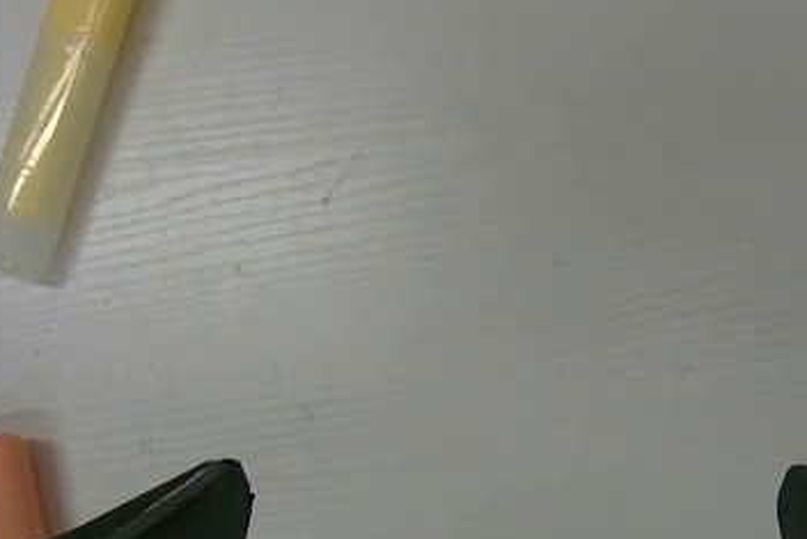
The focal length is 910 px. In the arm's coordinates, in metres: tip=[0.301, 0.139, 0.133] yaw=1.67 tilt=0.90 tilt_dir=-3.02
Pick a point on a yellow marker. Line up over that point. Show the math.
Yellow marker: pixel (60, 90)
Spot straight below the gripper: (523, 445)
Offset right in the picture ≈ -0.142 m
Offset up in the picture ≈ 0.110 m
Picture right, in the arm's axes = (cos(yaw), sin(yaw)) = (cos(1.67), sin(1.67)) = (-0.099, 0.995)
Picture up, in the arm's axes = (-sin(yaw), cos(yaw)) = (-0.995, -0.099)
Move = offset right * picture right + offset up * picture up = -0.142 * (-0.099, 0.995) + 0.110 * (-0.995, -0.099) = (-0.095, -0.152) m
Target = tip + move = (0.301, 0.139) + (-0.095, -0.152) = (0.206, -0.013) m
Distance to move = sqrt((-0.095)^2 + (-0.152)^2) = 0.179 m
Already lined up (within 0.02 m)? 0.179 >= 0.02, so no
